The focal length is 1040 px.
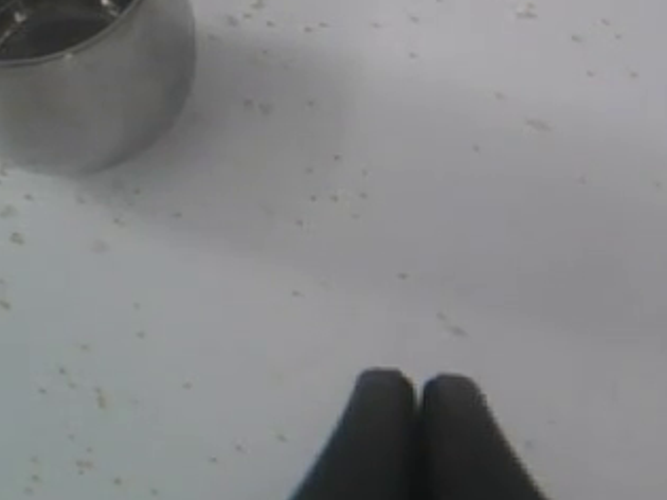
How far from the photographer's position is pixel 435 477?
0.325 feet

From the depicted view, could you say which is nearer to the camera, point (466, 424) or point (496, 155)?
point (466, 424)

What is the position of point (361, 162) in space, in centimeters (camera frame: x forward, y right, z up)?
(34.1, 0.9, 2.9)

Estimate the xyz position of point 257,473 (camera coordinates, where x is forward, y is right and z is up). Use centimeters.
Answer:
(30.3, -2.1, -6.3)

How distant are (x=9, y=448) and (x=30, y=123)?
0.09m

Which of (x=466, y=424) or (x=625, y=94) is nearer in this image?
(x=466, y=424)

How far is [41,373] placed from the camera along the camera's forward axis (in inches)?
12.37

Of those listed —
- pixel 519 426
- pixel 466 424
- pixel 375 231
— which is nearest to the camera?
pixel 466 424

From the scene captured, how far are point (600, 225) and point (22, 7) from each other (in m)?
0.19

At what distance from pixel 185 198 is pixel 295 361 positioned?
0.211 ft

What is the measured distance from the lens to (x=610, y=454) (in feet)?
1.00

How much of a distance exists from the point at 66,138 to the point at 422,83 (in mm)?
120

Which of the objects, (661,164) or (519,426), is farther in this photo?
(661,164)

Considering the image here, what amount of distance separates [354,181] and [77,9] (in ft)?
0.34

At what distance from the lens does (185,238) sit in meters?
0.33

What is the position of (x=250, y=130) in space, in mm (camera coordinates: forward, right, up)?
(345, -27, 39)

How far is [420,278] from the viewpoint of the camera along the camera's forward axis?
0.33 m

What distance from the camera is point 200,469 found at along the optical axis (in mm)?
304

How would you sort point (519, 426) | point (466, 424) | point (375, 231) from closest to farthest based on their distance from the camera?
point (466, 424) → point (519, 426) → point (375, 231)

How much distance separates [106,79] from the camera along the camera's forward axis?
0.28m

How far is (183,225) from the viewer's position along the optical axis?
33.2cm

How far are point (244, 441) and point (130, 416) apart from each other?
0.03 metres

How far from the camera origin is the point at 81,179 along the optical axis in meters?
0.34
